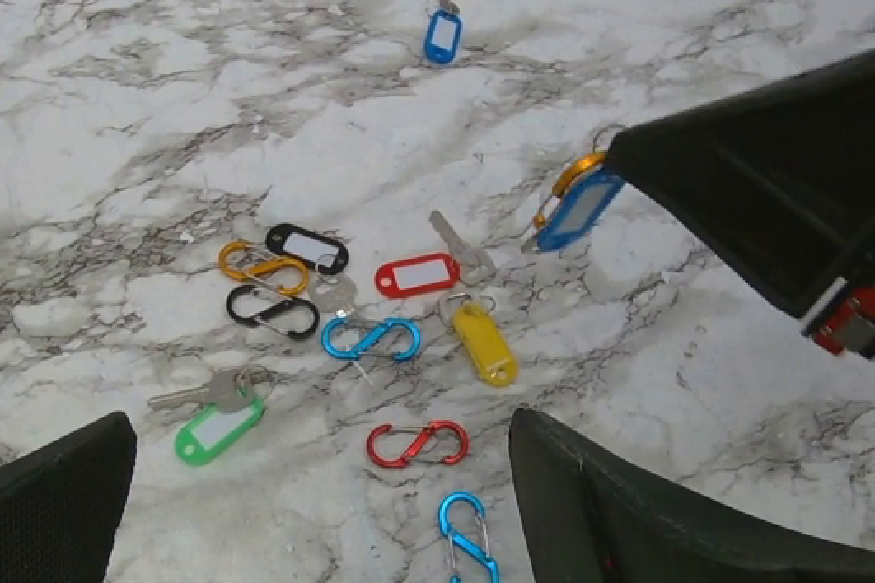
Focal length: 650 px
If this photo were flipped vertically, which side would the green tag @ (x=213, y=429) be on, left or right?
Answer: left
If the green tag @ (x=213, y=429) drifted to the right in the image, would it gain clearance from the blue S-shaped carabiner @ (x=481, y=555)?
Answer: no
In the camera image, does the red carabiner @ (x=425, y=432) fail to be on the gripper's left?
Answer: yes
